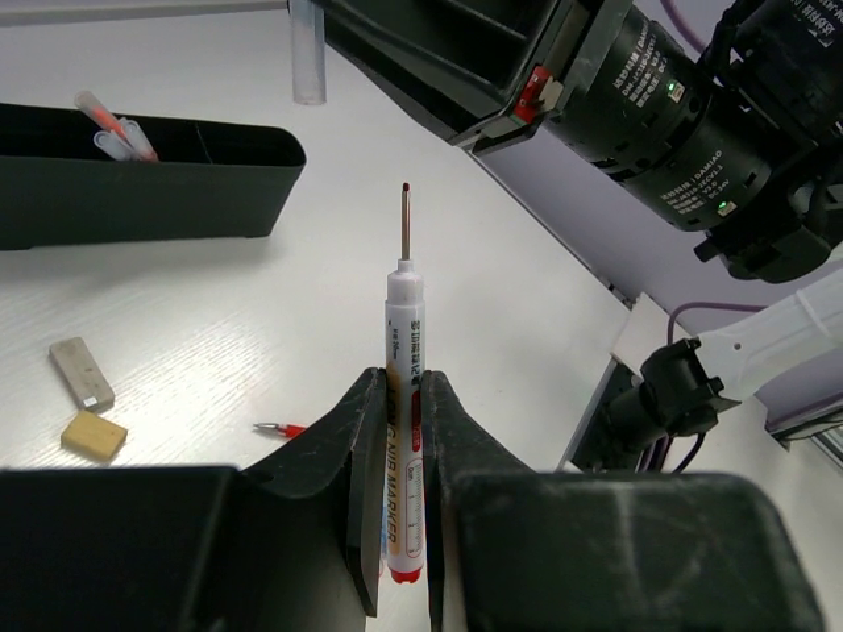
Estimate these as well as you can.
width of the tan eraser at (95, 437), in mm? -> Best guess: 34 mm.
